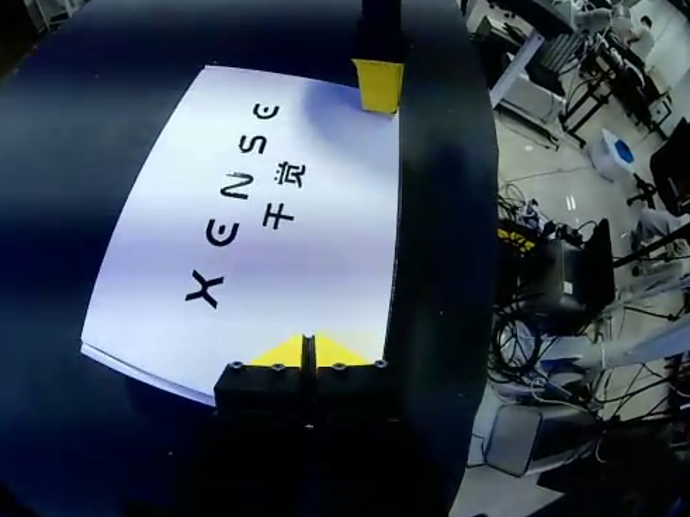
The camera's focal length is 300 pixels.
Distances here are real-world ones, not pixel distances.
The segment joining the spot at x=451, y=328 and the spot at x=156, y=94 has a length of 294 millimetres.
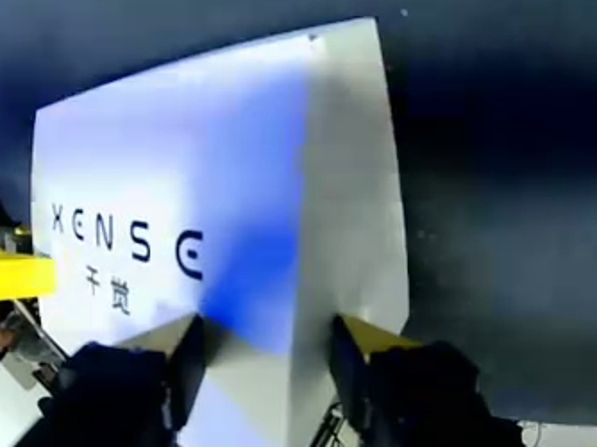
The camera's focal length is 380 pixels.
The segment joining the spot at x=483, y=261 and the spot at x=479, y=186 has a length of 37 millimetres.
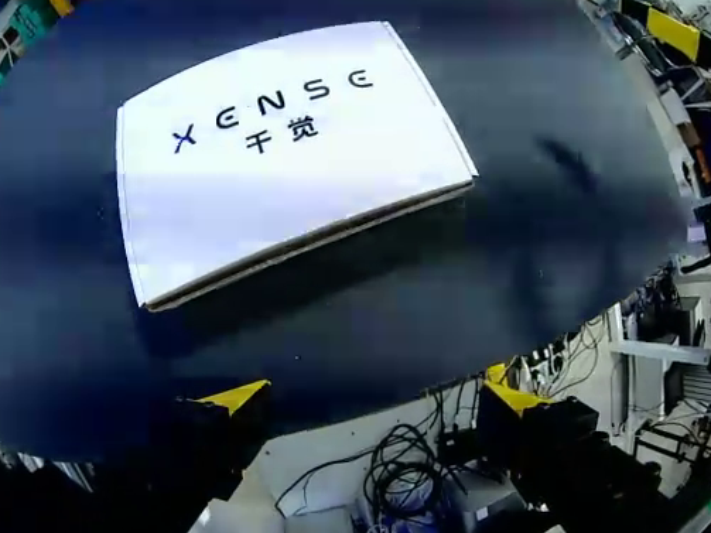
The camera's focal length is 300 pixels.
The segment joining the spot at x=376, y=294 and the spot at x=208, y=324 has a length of 108 millimetres.
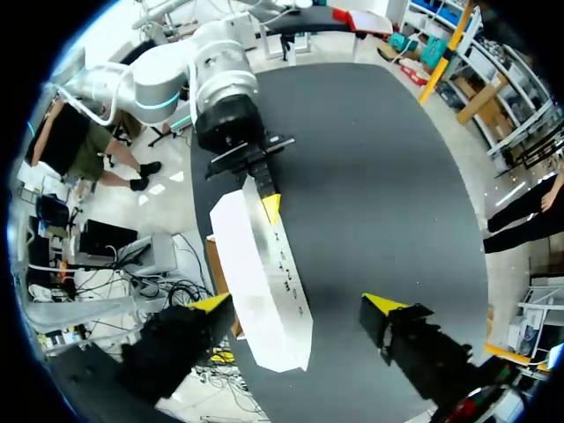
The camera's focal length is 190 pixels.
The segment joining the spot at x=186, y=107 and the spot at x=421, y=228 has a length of 1667 millimetres.
